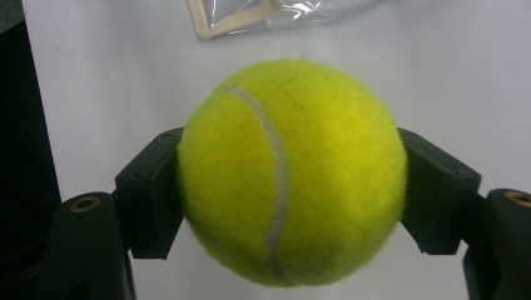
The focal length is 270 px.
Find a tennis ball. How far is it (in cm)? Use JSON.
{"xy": [292, 153], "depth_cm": 6.5}
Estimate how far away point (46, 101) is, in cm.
22.0
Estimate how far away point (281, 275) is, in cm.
7.0
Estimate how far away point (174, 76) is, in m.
0.219
